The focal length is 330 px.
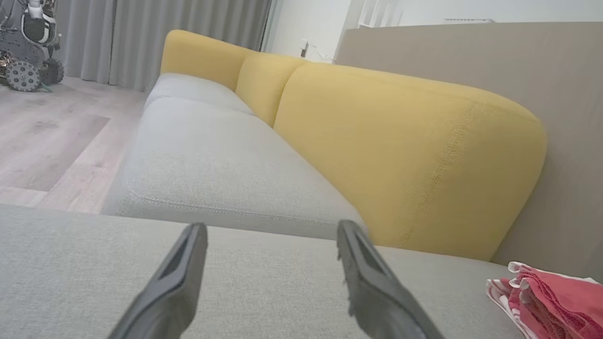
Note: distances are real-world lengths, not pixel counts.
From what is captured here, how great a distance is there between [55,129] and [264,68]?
3.932 feet

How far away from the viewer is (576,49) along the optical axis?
2.672 feet

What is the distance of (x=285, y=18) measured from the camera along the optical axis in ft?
9.465

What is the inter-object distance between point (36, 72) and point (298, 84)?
196.7 centimetres

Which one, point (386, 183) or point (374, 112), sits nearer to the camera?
point (386, 183)

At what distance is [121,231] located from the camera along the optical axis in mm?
378

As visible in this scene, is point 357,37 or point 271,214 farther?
point 357,37

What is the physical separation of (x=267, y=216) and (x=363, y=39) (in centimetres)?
134.4

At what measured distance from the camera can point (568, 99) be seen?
0.808m

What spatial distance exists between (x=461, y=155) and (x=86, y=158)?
1.474m

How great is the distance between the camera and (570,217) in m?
0.745

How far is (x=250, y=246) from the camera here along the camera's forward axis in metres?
0.428

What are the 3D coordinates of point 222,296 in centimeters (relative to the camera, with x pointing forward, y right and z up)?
(31.2, -7.8, -12.5)

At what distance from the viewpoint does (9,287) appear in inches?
9.61

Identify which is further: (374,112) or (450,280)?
(374,112)

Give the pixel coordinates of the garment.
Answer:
(581, 337)

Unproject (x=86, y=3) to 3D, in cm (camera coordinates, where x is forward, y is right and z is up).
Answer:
(293.6, -194.9, 152.0)

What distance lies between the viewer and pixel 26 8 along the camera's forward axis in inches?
83.81
